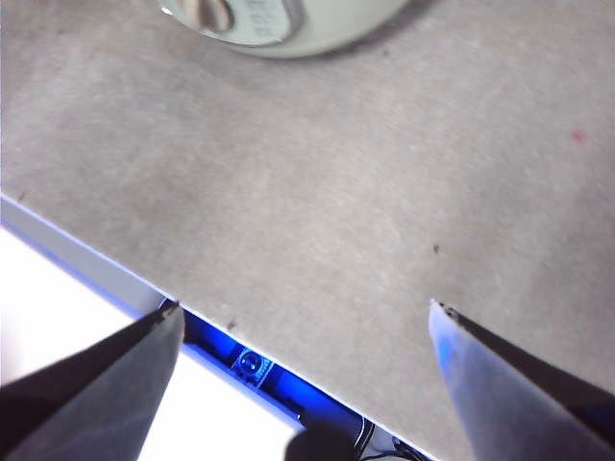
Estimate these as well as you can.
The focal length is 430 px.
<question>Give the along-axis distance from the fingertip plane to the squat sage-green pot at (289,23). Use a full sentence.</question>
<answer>The gripper's remaining advance to be level with the squat sage-green pot at (289,23) is 20.6 centimetres.</answer>
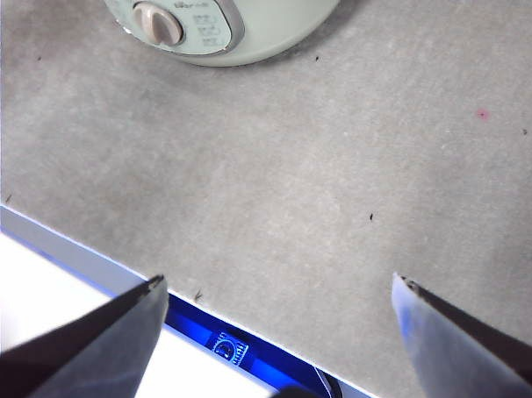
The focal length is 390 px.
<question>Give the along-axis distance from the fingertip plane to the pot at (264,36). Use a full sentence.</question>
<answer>The gripper's remaining advance to be level with the pot at (264,36) is 25.0 centimetres.</answer>
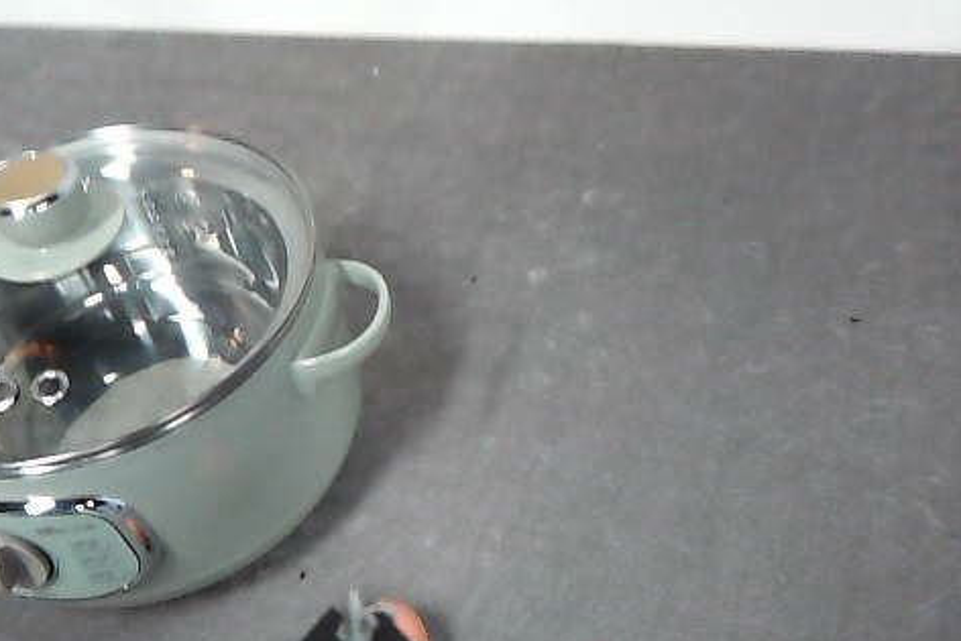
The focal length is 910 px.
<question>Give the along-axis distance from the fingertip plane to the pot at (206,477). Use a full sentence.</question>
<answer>The gripper's remaining advance to be level with the pot is 26.2 centimetres.</answer>
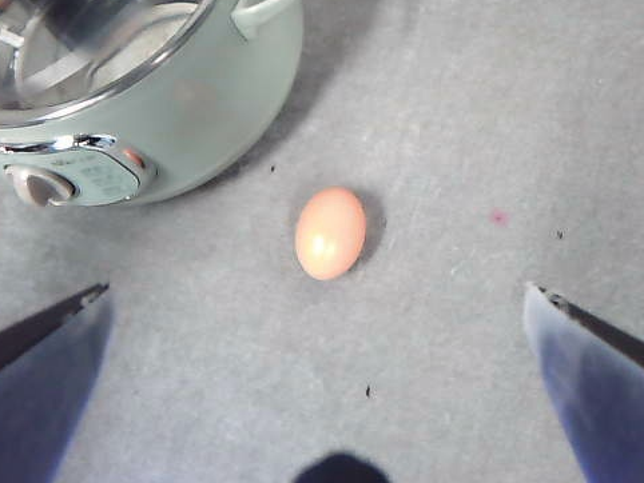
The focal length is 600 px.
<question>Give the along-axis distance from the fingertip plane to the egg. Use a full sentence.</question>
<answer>The gripper's remaining advance to be level with the egg is 21.0 centimetres.</answer>
